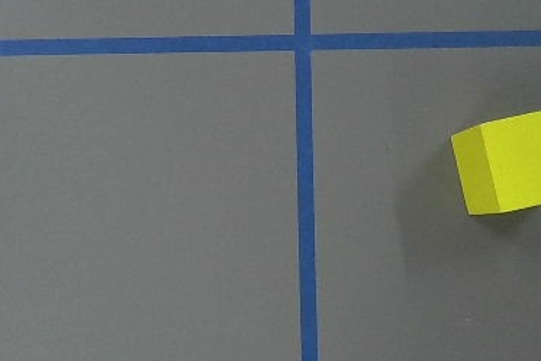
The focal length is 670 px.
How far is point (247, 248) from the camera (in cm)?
41.4
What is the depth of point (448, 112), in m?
0.416
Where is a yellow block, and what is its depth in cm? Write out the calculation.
Position in the image: (519, 160)
Edge pixels: (509, 116), (529, 208)
Size in the image = √((529 − 509)² + (208 − 116)²) = 94 px
True size ≈ 5.1 cm
Depth = focal length × true size / size in the image = 670 × 5.1 / 94 = 36.4 cm
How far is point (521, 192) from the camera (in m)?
0.364
